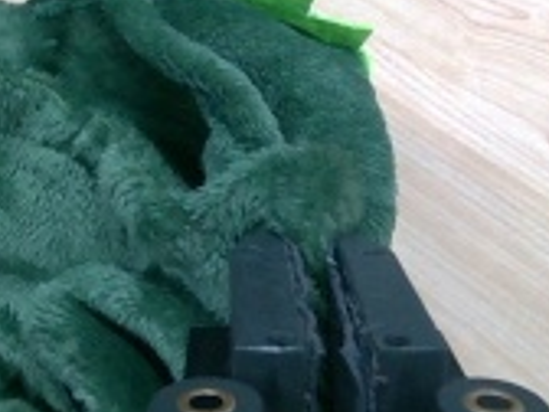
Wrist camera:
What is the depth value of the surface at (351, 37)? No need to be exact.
16 cm
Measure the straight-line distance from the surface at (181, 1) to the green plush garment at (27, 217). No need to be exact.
6 cm
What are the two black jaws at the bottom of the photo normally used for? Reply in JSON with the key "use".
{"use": "gripping and holding objects"}
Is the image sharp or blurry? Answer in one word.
Blurry
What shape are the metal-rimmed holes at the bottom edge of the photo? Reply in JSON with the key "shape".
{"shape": "round"}
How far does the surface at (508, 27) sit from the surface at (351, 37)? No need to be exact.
16 cm
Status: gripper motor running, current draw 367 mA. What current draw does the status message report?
The reported current draw is 367 mA.
